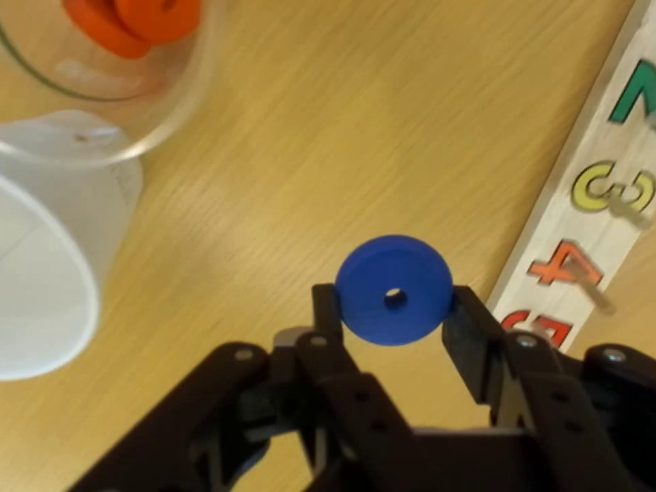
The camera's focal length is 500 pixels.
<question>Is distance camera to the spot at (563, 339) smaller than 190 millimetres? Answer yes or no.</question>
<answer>No</answer>
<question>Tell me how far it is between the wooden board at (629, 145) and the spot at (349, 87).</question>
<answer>134 millimetres or so.</answer>
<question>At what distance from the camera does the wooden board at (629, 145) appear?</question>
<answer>About 242 millimetres.</answer>
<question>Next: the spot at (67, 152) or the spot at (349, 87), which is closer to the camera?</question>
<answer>The spot at (67, 152), by the look of it.</answer>
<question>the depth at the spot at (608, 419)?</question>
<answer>About 119 millimetres from the camera.</answer>
